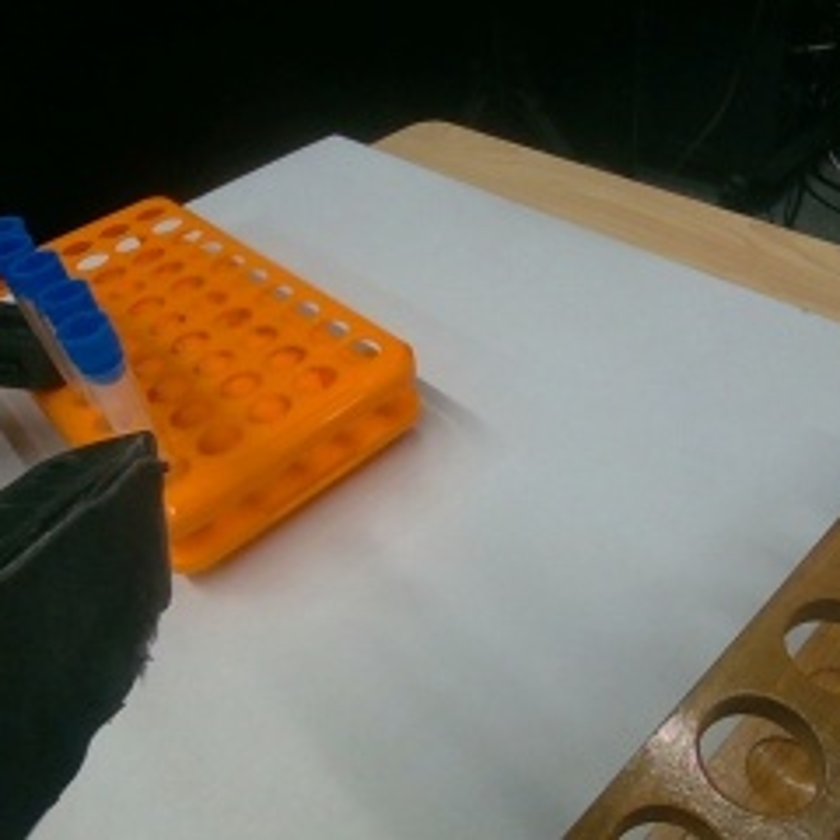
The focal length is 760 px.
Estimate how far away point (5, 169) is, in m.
0.90
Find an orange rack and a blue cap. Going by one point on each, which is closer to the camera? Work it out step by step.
Orange rack: pixel (274, 379), depth ≈ 30.9 cm
Blue cap: pixel (85, 334), depth ≈ 23.2 cm
Compare the depths: 23.2 < 30.9
Closer: blue cap
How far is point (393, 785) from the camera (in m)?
0.23
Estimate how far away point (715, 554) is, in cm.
27.8
